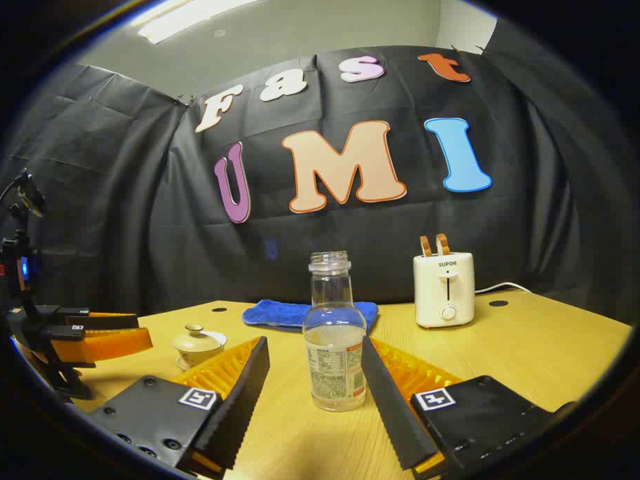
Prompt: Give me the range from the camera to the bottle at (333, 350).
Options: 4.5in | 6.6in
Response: 6.6in

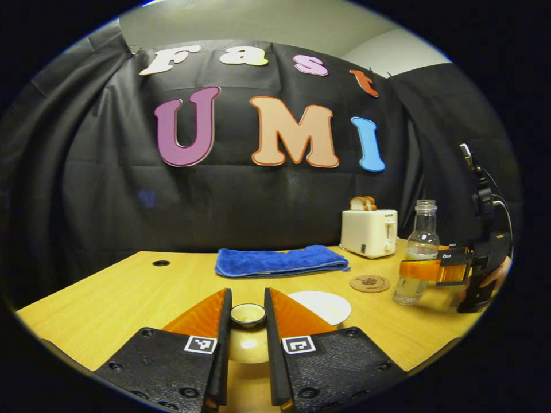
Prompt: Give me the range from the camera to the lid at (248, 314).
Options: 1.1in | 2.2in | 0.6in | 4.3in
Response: 4.3in

